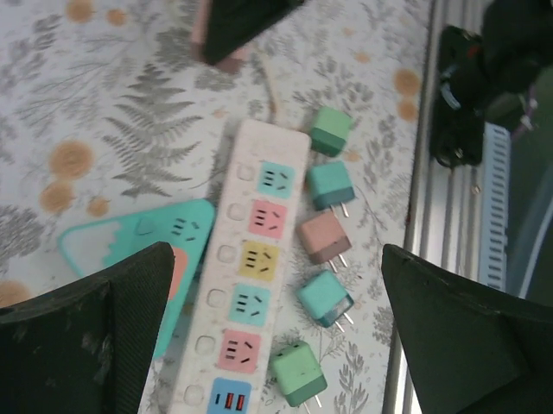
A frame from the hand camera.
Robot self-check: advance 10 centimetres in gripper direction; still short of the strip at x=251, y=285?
No.
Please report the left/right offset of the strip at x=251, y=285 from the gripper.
2.2 centimetres to the left.
